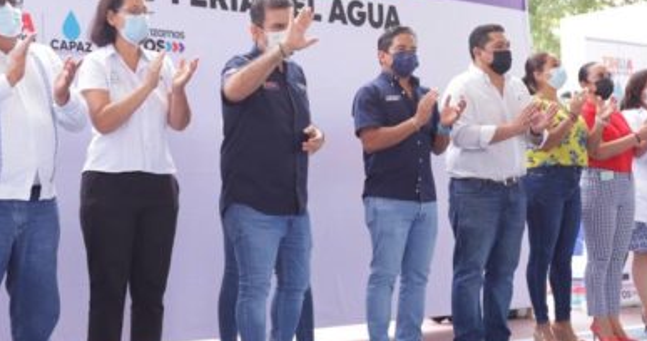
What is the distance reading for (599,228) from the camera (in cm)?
539

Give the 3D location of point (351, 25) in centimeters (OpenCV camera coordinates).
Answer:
(15, -79, 563)

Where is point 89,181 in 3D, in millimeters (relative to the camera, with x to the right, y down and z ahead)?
(-843, 40, 3663)

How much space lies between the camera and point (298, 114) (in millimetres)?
3984

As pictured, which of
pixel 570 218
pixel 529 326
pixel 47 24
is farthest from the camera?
pixel 529 326

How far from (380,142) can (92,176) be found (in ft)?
4.29

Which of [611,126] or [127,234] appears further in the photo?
[611,126]

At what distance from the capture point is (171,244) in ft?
12.5

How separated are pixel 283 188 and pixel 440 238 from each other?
90.1 inches

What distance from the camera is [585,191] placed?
17.9ft

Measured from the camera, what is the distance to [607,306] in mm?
5468

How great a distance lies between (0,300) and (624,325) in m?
3.92

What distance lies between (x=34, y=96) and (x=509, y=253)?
243cm

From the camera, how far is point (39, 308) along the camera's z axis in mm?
3460

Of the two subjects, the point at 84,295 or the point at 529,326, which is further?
the point at 529,326

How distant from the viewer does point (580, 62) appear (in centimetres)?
750

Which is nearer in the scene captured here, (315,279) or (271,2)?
(271,2)

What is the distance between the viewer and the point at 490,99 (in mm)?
4826

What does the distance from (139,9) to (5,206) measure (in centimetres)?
89

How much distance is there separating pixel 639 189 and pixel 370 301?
213 cm

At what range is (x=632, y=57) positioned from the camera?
7579mm

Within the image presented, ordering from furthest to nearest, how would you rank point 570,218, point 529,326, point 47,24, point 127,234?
point 529,326, point 570,218, point 47,24, point 127,234

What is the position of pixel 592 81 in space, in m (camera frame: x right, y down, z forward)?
(1.40, -0.47, 5.47)
